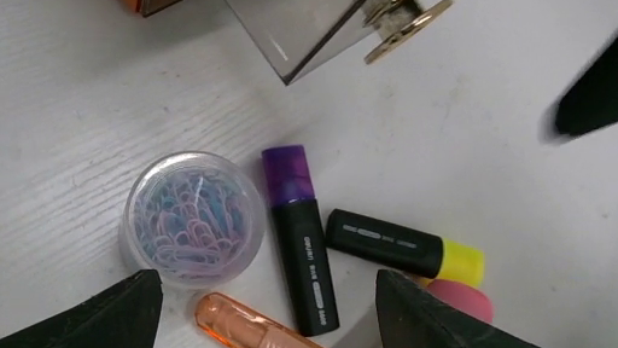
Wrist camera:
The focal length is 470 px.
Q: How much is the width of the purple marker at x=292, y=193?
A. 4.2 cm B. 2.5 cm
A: B
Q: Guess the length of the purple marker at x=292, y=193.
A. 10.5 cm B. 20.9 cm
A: A
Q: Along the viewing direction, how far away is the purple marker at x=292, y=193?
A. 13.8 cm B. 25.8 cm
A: B
